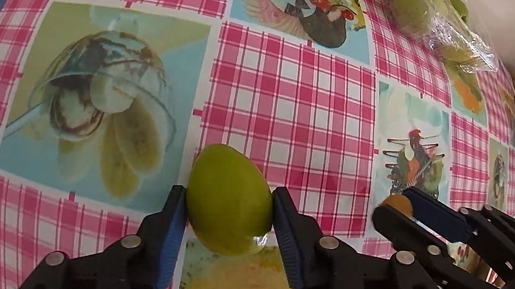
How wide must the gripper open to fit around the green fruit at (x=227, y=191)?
Around 1.4 in
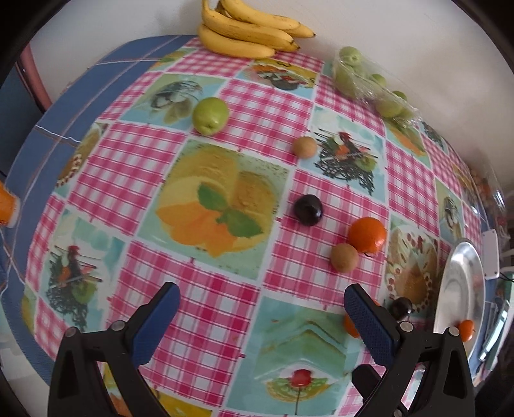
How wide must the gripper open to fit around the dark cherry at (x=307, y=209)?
Around 1.0 in
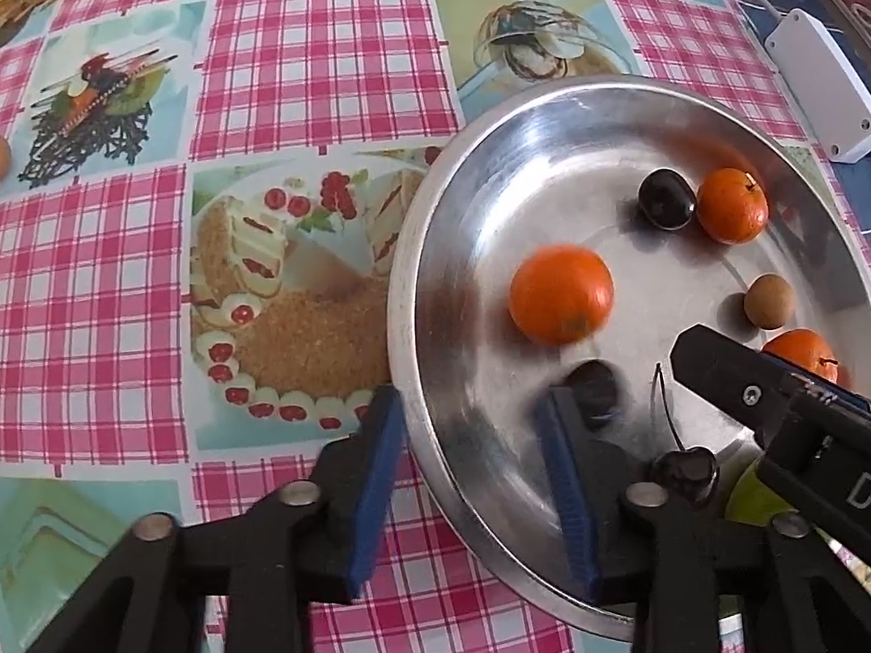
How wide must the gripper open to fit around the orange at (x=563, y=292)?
Around 1.4 in
